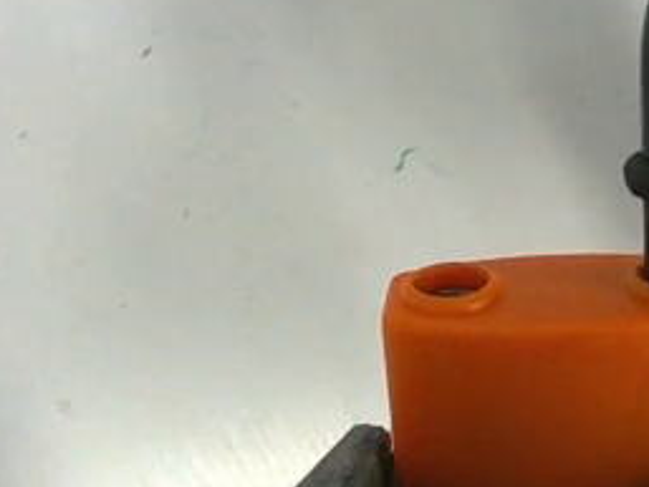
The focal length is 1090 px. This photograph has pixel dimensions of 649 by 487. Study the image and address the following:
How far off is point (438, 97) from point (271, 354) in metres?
0.101

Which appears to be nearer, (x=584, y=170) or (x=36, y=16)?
(x=36, y=16)

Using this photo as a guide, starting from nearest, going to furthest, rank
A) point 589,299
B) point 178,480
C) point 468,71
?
1. point 589,299
2. point 178,480
3. point 468,71

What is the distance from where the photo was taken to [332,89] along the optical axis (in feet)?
1.147

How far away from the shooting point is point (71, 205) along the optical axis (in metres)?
0.319

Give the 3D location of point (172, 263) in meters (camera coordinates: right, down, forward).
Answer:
(-0.040, 0.006, 0.325)

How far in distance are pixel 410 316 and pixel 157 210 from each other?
0.213 m

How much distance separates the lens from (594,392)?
0.116 metres

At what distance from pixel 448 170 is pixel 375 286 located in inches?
1.84

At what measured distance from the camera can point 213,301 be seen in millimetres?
326

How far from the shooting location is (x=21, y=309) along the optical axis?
12.21 inches

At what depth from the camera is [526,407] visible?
0.118 meters

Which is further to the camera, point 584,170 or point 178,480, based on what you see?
point 584,170

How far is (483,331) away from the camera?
11.7cm

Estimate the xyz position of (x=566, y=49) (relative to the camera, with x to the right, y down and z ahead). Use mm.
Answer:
(86, -69, 382)

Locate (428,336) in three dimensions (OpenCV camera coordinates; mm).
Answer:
(11, 10, 119)

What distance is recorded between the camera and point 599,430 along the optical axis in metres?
0.117

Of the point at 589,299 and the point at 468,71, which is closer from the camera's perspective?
the point at 589,299

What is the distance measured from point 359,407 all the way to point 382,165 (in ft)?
0.250

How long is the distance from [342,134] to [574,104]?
0.087 meters

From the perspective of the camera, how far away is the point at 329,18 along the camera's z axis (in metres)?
0.355

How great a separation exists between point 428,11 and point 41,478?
7.26 inches

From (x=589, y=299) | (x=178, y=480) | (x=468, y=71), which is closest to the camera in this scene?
(x=589, y=299)
